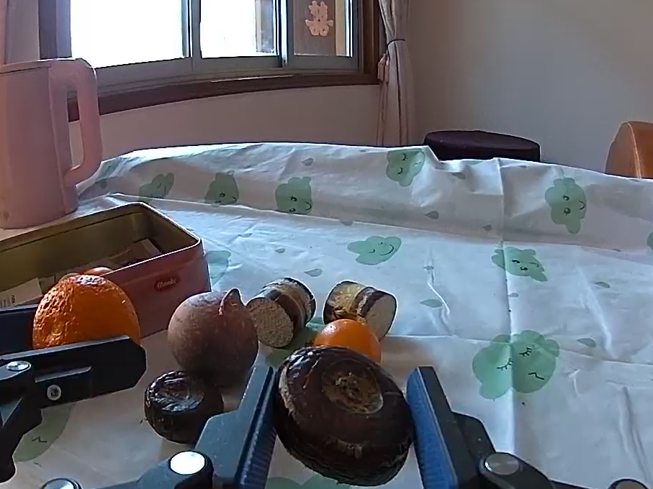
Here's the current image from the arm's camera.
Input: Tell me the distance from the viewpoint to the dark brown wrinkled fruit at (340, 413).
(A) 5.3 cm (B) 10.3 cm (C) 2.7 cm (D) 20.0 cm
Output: (B) 10.3 cm
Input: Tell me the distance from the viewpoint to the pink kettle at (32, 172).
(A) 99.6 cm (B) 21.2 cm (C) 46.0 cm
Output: (C) 46.0 cm
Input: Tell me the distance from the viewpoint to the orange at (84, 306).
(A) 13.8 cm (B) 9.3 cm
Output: (A) 13.8 cm
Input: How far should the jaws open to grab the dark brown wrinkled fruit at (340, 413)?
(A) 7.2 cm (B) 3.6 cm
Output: (B) 3.6 cm
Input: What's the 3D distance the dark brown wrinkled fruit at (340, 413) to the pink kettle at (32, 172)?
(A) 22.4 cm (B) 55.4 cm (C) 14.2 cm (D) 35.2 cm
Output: (B) 55.4 cm
